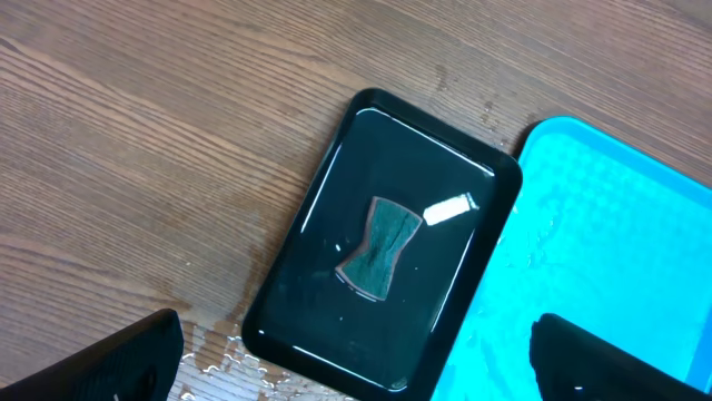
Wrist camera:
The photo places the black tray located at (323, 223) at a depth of 367 millimeters.
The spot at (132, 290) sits 344 millimeters from the camera.
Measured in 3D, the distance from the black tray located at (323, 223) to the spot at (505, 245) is 198 millimeters.
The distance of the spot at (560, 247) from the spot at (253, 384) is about 354 millimeters.
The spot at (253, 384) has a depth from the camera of 353 millimeters.
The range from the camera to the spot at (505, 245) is 390 millimeters.
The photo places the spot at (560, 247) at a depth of 397 millimeters.
